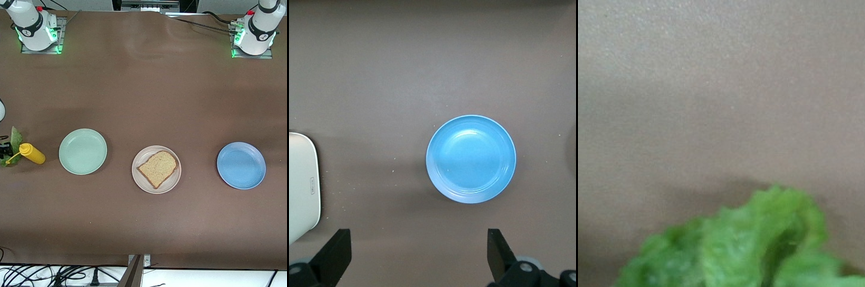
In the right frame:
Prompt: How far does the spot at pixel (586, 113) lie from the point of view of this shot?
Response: 16.9 centimeters

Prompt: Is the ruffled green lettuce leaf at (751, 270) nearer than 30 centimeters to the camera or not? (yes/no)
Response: Yes

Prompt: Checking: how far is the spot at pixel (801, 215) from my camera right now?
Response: 14.8 centimeters

